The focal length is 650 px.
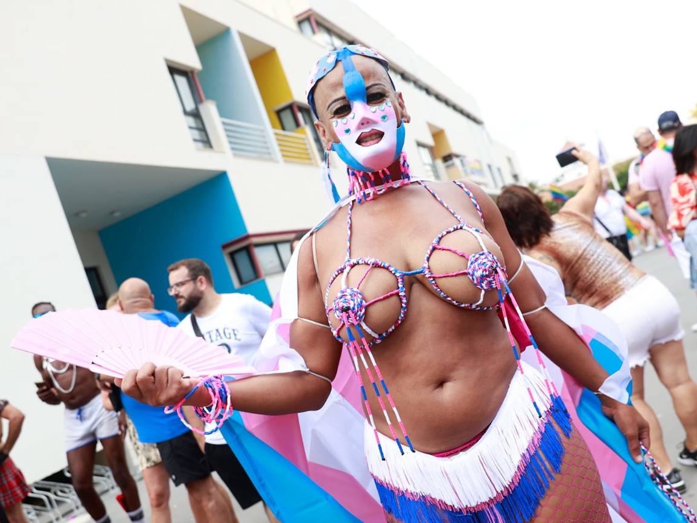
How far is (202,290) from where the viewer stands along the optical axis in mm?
4390

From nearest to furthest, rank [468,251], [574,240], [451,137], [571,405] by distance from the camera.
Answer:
[468,251], [571,405], [574,240], [451,137]

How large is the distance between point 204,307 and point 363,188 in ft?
8.50

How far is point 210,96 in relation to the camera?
14.3m

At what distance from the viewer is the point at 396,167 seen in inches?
82.4

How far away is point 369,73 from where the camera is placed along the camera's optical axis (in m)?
2.02

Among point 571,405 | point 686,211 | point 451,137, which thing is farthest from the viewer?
point 451,137

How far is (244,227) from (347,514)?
10.1 m

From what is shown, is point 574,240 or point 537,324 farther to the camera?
point 574,240

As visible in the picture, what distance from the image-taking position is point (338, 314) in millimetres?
1793

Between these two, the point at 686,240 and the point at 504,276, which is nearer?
the point at 504,276

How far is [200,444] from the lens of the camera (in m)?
4.26

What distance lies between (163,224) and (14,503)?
8.24 metres

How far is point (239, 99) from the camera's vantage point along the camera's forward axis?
13929 mm

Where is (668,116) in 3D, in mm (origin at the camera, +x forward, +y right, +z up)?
(5263, 2653, 1202)

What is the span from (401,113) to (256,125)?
468 inches

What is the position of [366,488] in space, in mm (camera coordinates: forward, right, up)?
(2316, 65, -814)

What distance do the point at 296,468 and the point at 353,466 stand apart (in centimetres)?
20

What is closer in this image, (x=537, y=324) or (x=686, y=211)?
(x=537, y=324)

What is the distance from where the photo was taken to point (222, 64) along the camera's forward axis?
13.9 metres

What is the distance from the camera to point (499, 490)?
1817 millimetres

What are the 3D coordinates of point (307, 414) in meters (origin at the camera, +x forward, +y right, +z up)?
(2.30, -0.14, -0.54)

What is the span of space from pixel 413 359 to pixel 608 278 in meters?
1.98
